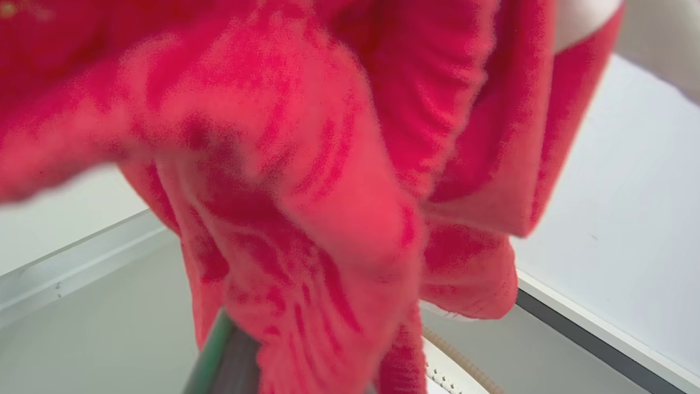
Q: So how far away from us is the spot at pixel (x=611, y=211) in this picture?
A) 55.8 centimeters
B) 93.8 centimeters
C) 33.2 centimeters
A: A
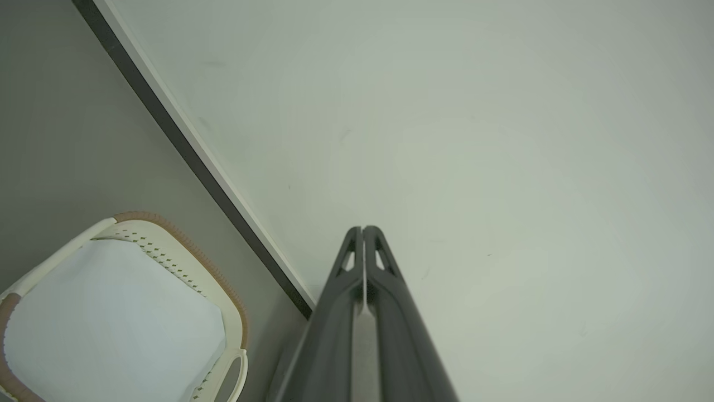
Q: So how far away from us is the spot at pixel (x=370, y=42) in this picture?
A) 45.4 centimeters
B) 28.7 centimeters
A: A
